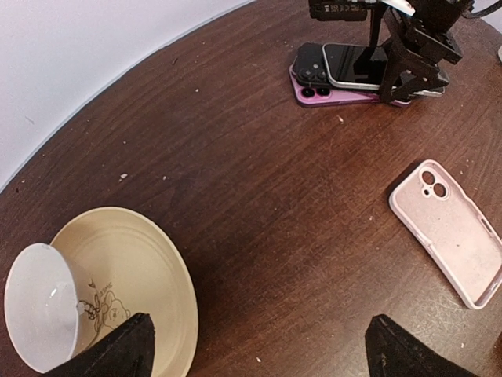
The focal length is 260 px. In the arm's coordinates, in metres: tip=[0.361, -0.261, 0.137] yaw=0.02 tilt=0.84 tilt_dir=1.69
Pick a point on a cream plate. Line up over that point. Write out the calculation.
Cream plate: at (138, 271)
Spot straight below the gripper: (276, 318)
Offset right in the image ≈ -0.129 m
Offset up in the image ≈ 0.036 m
Image right, in the arm's axes = (cos(yaw), sin(yaw)) = (cos(0.02), sin(0.02)) = (1.000, 0.020)
Image up, in the arm's axes = (-sin(yaw), cos(yaw)) = (-0.020, 1.000)
Move = offset right × image right + offset up × image up = -0.129 × (1.000, 0.020) + 0.036 × (-0.020, 1.000) = (-0.130, 0.033) m
New position = tip + move = (0.361, -0.261) + (-0.130, 0.033) = (0.231, -0.228) m
Length of the move = √((-0.130)² + 0.033²) = 0.134 m
Lined up already (within 0.02 m)? 0.134 ≥ 0.02, so no
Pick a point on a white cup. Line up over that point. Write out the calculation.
White cup: at (51, 294)
Spot straight below the gripper: (276, 318)
Offset right in the image ≈ -0.225 m
Offset up in the image ≈ -0.002 m
Image right, in the arm's axes = (cos(yaw), sin(yaw)) = (cos(0.02), sin(0.02)) = (1.000, 0.020)
Image up, in the arm's axes = (-sin(yaw), cos(yaw)) = (-0.020, 1.000)
Move = offset right × image right + offset up × image up = -0.225 × (1.000, 0.020) + (-0.002) × (-0.020, 1.000) = (-0.225, -0.007) m
New position = tip + move = (0.361, -0.261) + (-0.225, -0.007) = (0.136, -0.268) m
Length of the move = √((-0.225)² + (-0.007)²) = 0.225 m
Lined up already (within 0.02 m)? 0.225 ≥ 0.02, so no
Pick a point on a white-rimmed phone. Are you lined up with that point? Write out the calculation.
White-rimmed phone: at (354, 67)
Spot straight below the gripper: (276, 318)
Offset right in the image ≈ 0.095 m
Offset up in the image ≈ 0.245 m
Image right, in the arm's axes = (cos(yaw), sin(yaw)) = (cos(0.02), sin(0.02)) = (1.000, 0.020)
Image up, in the arm's axes = (-sin(yaw), cos(yaw)) = (-0.020, 1.000)
Move = offset right × image right + offset up × image up = 0.095 × (1.000, 0.020) + 0.245 × (-0.020, 1.000) = (0.090, 0.247) m
New position = tip + move = (0.361, -0.261) + (0.090, 0.247) = (0.451, -0.014) m
Length of the move = √(0.090² + 0.247²) = 0.263 m
Lined up (within 0.02 m)? 0.263 ≥ 0.02, so no
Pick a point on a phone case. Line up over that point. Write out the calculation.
Phone case: at (445, 220)
Spot straight below the gripper: (276, 318)
Offset right in the image ≈ 0.171 m
Offset up in the image ≈ 0.079 m
Image right, in the arm's axes = (cos(yaw), sin(yaw)) = (cos(0.02), sin(0.02)) = (1.000, 0.020)
Image up, in the arm's axes = (-sin(yaw), cos(yaw)) = (-0.020, 1.000)
Move = offset right × image right + offset up × image up = 0.171 × (1.000, 0.020) + 0.079 × (-0.020, 1.000) = (0.169, 0.082) m
New position = tip + move = (0.361, -0.261) + (0.169, 0.082) = (0.530, -0.179) m
Length of the move = √(0.169² + 0.082²) = 0.188 m
Lined up already (within 0.02 m)? 0.188 ≥ 0.02, so no
